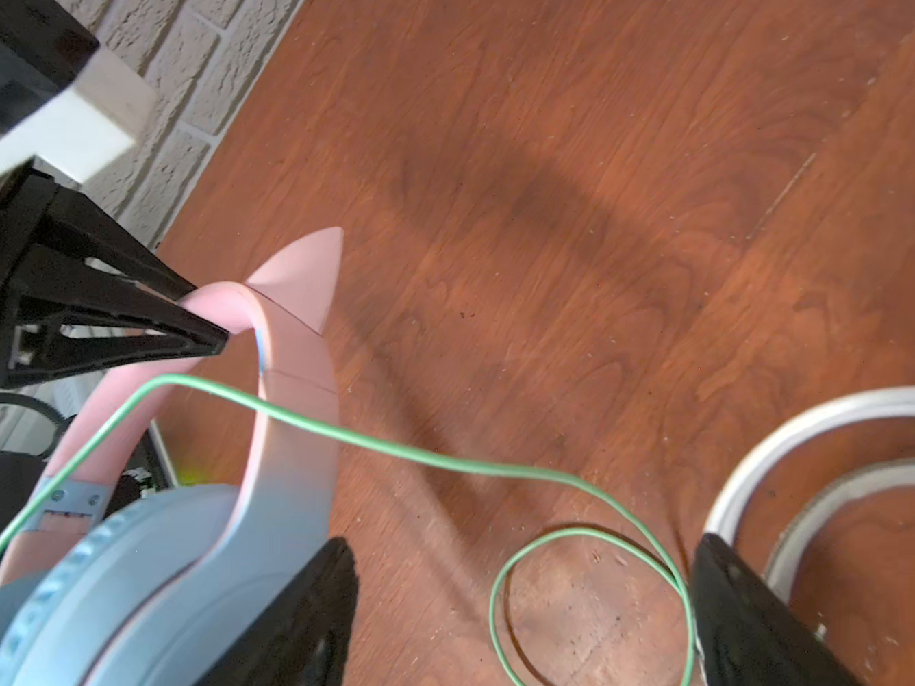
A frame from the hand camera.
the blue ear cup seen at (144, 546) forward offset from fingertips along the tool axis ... 1.8 centimetres.
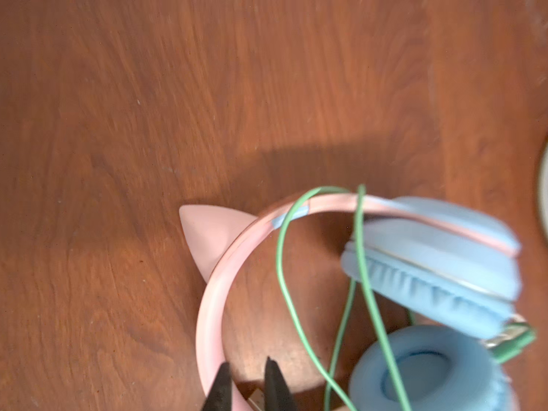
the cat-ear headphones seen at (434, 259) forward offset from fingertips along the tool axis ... 3.3 centimetres.
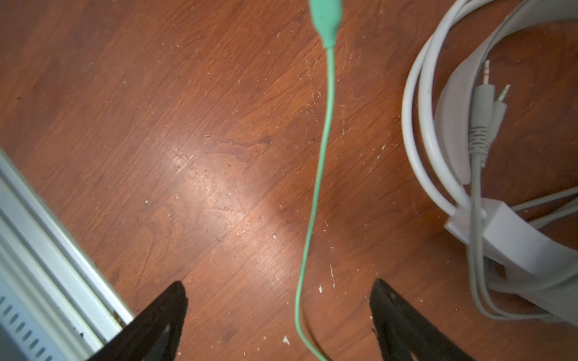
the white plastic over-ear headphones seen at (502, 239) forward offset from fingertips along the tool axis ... 1.5 centimetres.
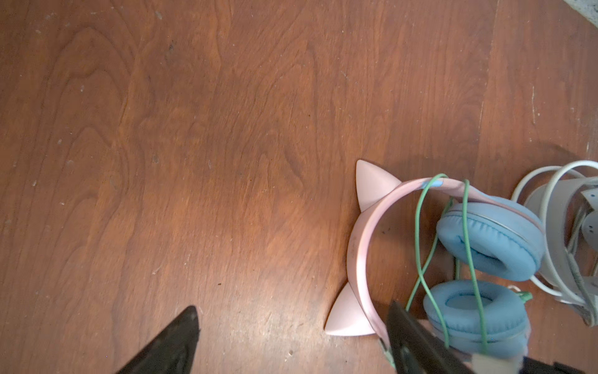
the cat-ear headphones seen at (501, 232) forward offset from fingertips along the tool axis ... 8.8 centimetres.
